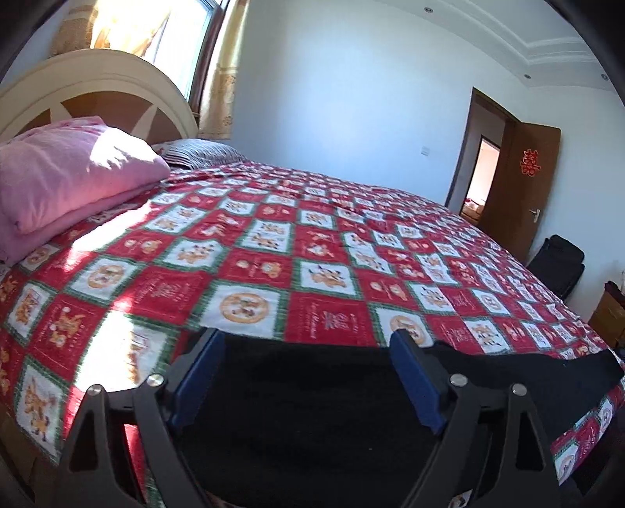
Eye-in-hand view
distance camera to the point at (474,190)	143.6 inches.
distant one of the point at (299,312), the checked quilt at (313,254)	The checked quilt at (313,254).
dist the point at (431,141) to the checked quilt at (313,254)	97.1 inches.
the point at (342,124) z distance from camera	78.8 inches.
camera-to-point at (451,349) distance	8.6 inches.
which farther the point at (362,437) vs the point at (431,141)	The point at (431,141).
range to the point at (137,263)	10.4 inches.
